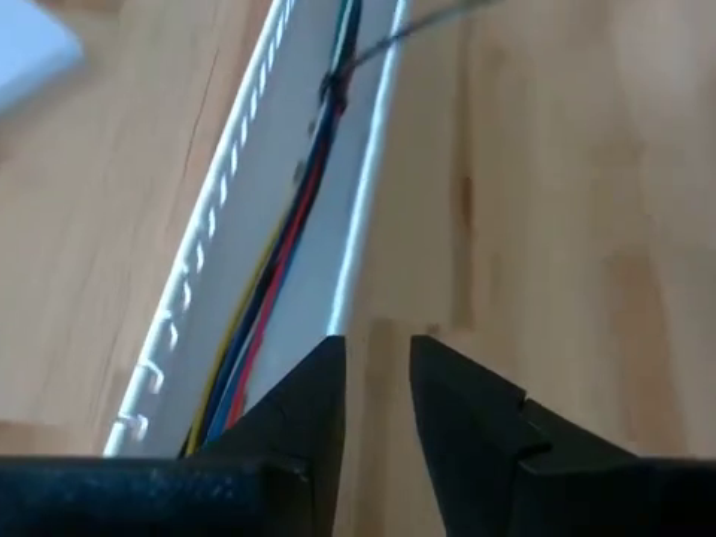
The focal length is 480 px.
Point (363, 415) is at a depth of 17 cm.
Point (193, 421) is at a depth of 16 cm.
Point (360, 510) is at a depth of 16 cm.
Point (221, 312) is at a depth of 18 cm.
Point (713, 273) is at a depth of 24 cm.
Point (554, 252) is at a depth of 22 cm.
